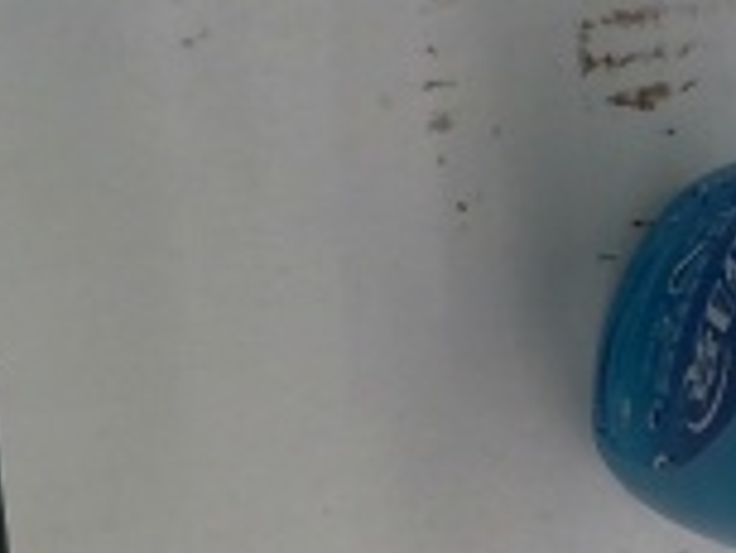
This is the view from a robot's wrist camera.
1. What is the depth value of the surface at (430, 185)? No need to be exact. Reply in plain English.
The surface at (430, 185) is at a depth of 28 cm.
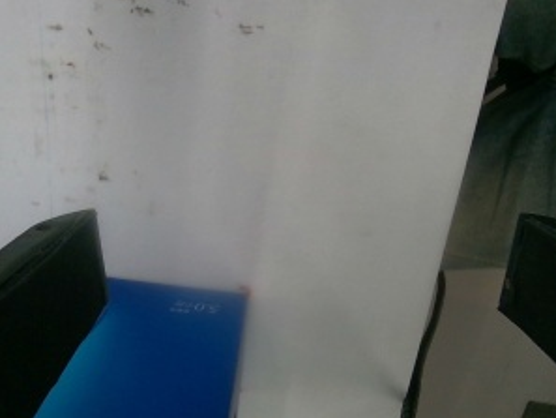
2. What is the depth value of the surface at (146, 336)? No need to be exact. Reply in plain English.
The surface at (146, 336) is at a depth of 25 cm.
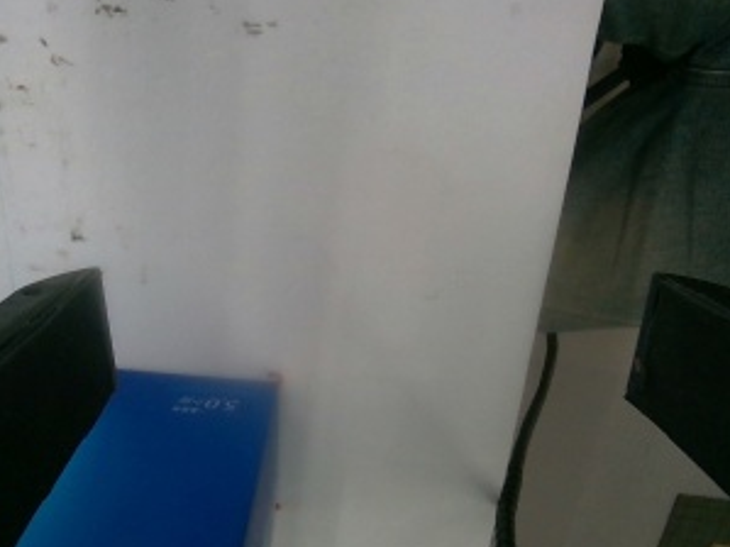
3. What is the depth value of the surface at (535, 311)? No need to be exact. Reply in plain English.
The surface at (535, 311) is at a depth of 31 cm.
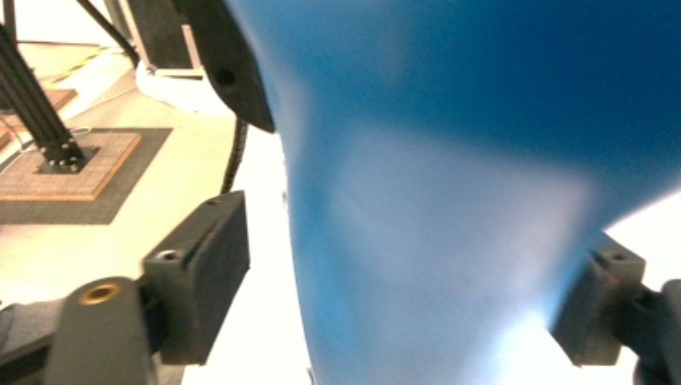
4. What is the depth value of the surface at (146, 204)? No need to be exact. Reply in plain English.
The surface at (146, 204) is at a depth of 124 cm.
